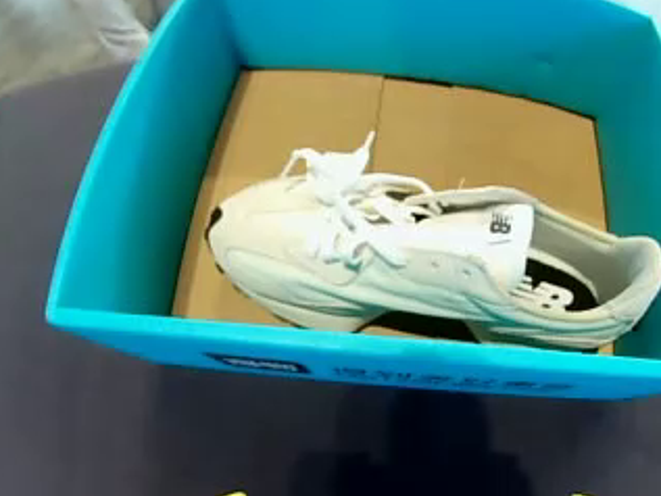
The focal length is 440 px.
nearer to lens (the spot at pixel (328, 176) / the spot at pixel (274, 119)) = The spot at pixel (328, 176)
depth at the spot at pixel (257, 113) = 0.39m
the spot at pixel (92, 332) z distance from camera = 0.20m
distance from camera to the spot at pixel (297, 303) = 0.27m
spatial distance the spot at pixel (297, 303) to the spot at pixel (357, 426) = 0.10m
